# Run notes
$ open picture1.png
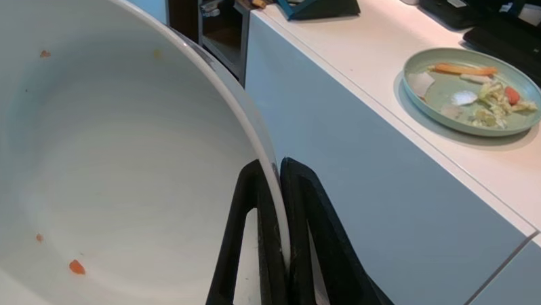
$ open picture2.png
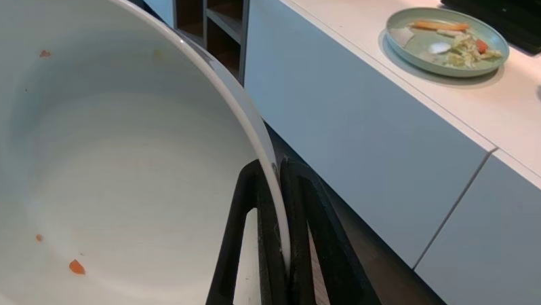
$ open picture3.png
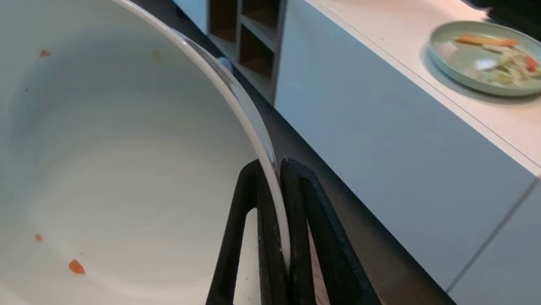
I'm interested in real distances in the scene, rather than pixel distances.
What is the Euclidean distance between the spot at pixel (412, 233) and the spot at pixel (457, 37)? 34.2 centimeters
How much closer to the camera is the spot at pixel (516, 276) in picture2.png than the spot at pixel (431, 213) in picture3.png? 11.4 centimeters
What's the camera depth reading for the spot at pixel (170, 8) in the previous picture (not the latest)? 131.5 centimeters
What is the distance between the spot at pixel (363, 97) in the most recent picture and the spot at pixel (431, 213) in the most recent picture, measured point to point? 22.9 centimeters
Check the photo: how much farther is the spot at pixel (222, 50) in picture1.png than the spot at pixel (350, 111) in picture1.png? 29.9 centimeters
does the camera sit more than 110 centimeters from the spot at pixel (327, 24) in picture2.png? no
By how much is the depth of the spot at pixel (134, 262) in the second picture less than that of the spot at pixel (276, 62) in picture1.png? 59.8 centimeters
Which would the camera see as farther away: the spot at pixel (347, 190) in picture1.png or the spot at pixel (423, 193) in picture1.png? the spot at pixel (347, 190) in picture1.png
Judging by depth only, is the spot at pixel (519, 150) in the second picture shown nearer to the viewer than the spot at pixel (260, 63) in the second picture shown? yes
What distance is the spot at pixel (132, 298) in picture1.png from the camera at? 18.7 centimeters
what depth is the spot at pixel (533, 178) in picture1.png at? 56.5 centimeters
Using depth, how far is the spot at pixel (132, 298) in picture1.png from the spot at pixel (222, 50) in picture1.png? 83.4 centimeters
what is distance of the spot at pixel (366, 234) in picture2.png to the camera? 97.1 centimeters
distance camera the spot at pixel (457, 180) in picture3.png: 66.8 centimeters
